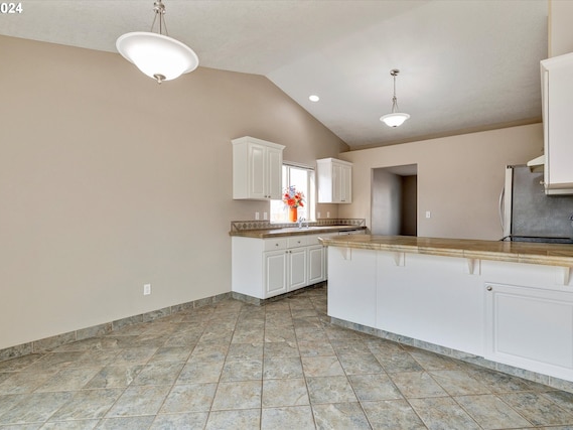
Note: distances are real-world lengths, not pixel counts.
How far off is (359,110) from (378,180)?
199 cm

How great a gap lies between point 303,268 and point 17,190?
3.27 meters

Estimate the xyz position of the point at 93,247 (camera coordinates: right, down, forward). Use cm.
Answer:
(-193, 32, 299)

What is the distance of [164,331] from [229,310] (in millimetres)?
813

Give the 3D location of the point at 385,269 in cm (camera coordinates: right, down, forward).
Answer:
(93, 51, 268)

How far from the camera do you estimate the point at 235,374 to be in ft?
7.23

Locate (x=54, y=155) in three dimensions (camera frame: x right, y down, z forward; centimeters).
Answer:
(-212, -55, 277)

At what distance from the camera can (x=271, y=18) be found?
2.98m

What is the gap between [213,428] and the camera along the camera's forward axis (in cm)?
165

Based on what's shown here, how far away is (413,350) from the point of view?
2.47 m

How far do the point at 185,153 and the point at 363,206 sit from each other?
376cm

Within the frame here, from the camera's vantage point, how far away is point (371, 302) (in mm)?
2770

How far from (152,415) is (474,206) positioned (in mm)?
5026

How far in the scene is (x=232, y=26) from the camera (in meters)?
3.03

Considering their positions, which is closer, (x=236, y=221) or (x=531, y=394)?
(x=531, y=394)

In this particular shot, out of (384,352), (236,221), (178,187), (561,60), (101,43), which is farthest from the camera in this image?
(236,221)

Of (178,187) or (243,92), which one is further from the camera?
(243,92)

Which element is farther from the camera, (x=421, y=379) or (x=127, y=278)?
(x=127, y=278)

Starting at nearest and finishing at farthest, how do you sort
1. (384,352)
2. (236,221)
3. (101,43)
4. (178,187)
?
1. (384,352)
2. (101,43)
3. (178,187)
4. (236,221)

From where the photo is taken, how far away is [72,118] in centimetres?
286

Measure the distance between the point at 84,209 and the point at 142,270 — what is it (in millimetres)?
868

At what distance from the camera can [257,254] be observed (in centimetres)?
388

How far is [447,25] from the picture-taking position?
3.15 meters
